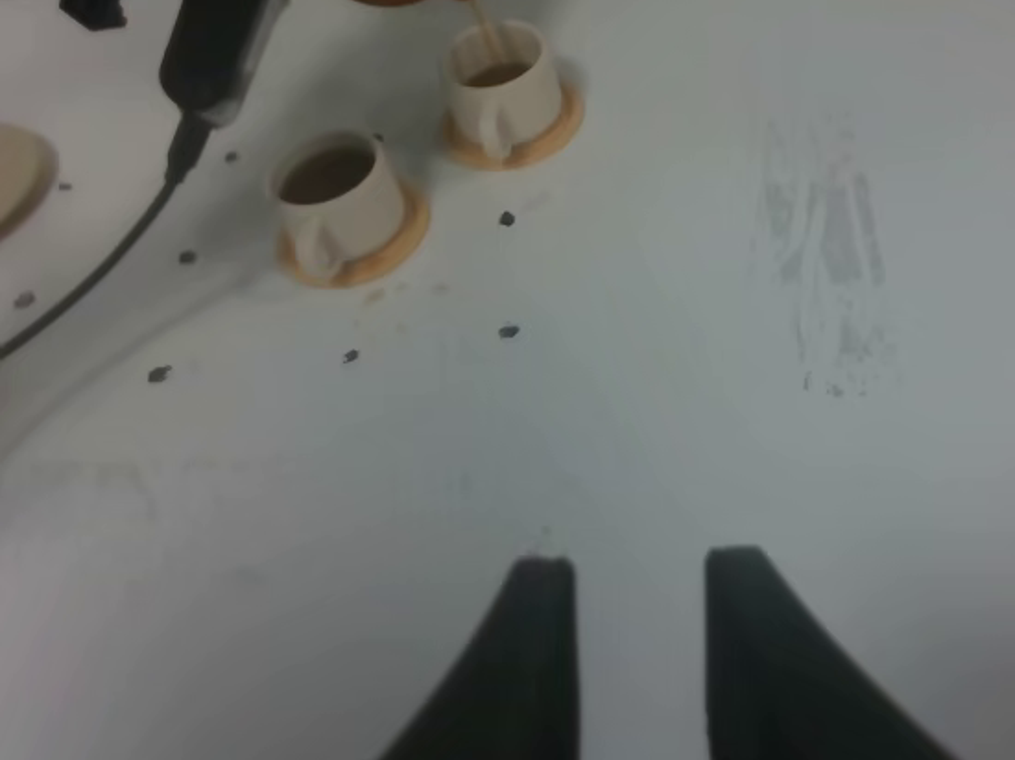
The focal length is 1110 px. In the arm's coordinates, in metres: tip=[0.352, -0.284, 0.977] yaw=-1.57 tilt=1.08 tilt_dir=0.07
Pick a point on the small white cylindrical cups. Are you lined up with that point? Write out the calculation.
Small white cylindrical cups: pixel (502, 87)
Spot straight below the gripper: below the picture
Offset right in the picture ≈ -0.070 m
Offset up in the picture ≈ 0.368 m
Picture right, in the arm's axes = (cos(yaw), sin(yaw)) = (cos(-1.57), sin(-1.57)) = (0.001, -1.000)
Picture up, in the arm's axes = (-sin(yaw), cos(yaw)) = (1.000, 0.001)
Move = offset right × picture right + offset up × picture up = -0.070 × (0.001, -1.000) + 0.368 × (1.000, 0.001) = (0.368, 0.070) m
Target = tip + move = (0.352, -0.284) + (0.368, 0.070) = (0.720, -0.214) m
Length of the move = √(0.368² + 0.070²) = 0.375 m
Lined up (within 0.02 m)? 0.375 ≥ 0.02, so no
